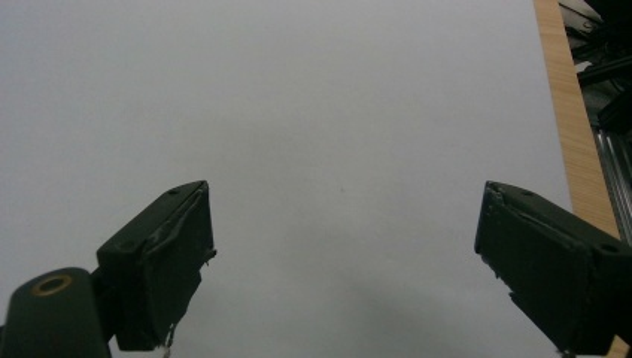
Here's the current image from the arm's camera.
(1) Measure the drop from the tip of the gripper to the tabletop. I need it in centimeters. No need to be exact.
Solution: 4
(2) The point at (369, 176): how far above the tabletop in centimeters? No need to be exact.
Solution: 0
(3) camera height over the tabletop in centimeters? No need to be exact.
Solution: 14
